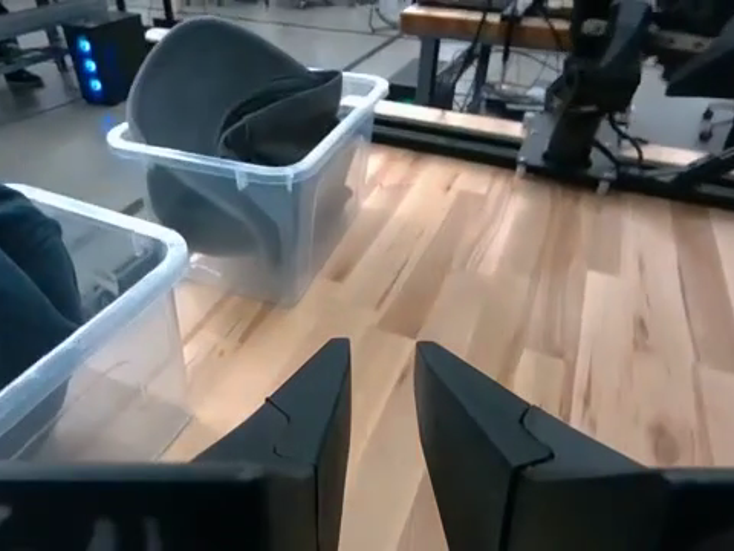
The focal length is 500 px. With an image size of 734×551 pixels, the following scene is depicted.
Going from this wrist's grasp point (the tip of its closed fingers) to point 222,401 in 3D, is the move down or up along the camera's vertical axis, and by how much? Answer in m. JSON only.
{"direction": "down", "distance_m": 0.080}

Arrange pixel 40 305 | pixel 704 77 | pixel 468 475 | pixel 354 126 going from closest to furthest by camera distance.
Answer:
pixel 468 475
pixel 40 305
pixel 704 77
pixel 354 126

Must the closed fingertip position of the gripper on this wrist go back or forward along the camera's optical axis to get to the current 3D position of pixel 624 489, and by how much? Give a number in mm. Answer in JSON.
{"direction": "back", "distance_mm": 68}

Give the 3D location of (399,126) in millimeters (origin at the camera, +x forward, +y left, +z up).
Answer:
(806, -52, 241)

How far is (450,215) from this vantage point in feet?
2.035

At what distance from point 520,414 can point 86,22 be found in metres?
3.709

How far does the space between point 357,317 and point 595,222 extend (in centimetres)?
33.9

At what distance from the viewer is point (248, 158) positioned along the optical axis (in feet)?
1.548

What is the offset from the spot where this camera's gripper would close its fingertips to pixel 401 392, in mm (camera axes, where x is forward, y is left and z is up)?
(292, -22, -75)

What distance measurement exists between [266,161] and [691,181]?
548mm

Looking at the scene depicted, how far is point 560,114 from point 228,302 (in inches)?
19.20

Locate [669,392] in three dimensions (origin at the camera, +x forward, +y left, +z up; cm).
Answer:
(40.8, -24.4, -9.5)

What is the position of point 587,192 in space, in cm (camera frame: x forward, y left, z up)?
(67.5, -29.5, 11.2)

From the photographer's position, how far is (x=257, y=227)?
16.42 inches

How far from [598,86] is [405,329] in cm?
39.7

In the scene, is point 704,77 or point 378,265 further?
point 378,265

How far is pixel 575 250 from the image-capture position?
22.27 inches

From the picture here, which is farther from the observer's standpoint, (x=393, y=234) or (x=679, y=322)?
(x=393, y=234)

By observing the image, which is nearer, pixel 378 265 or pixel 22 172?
pixel 378 265

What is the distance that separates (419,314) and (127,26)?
11.324 ft

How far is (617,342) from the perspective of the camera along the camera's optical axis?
0.453m

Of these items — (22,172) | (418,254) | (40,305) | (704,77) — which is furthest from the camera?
(22,172)

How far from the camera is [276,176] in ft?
1.195

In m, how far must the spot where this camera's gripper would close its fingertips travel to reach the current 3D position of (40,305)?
0.225

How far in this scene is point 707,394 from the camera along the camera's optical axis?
410mm

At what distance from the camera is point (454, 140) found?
0.767 meters

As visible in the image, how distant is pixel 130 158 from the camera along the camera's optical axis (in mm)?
397
